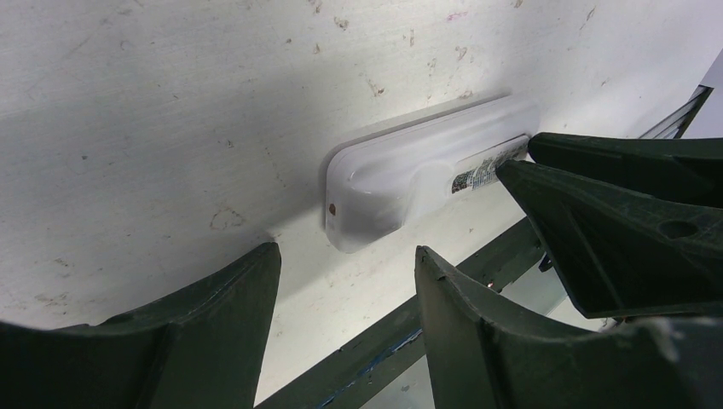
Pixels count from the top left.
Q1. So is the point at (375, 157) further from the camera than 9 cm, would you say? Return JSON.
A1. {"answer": true}

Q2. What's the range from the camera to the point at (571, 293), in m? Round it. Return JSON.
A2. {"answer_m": 0.17}

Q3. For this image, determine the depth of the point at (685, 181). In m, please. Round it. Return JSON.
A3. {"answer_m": 0.14}

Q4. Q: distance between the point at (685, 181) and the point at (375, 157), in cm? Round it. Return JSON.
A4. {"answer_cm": 12}

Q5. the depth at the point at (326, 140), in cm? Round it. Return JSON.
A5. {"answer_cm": 14}

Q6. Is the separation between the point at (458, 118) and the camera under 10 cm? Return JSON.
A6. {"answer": false}

